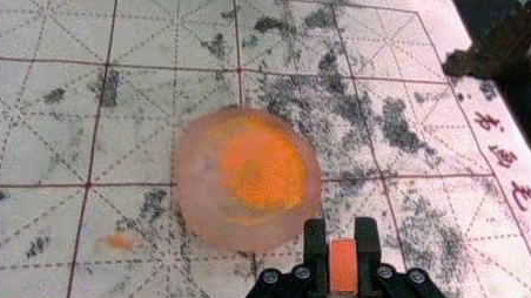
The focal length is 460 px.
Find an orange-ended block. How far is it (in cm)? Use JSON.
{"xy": [342, 249], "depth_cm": 15.4}
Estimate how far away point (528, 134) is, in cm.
41.2
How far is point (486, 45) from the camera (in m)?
0.417
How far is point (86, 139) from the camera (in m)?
0.300
